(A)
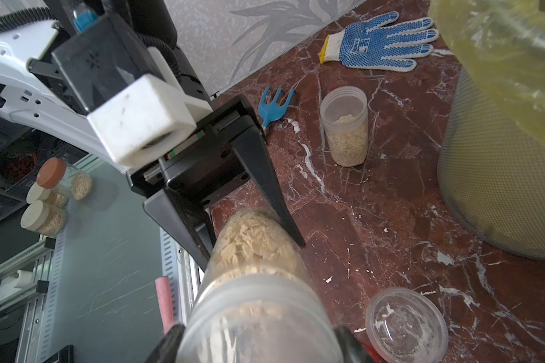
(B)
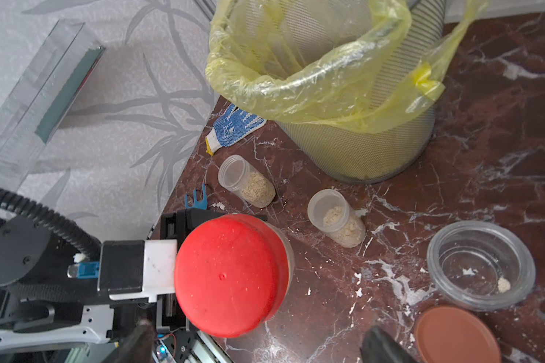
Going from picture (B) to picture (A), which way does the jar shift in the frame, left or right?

Right

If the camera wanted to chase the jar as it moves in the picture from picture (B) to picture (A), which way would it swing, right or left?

Right

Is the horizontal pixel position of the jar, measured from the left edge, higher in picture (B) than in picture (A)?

No

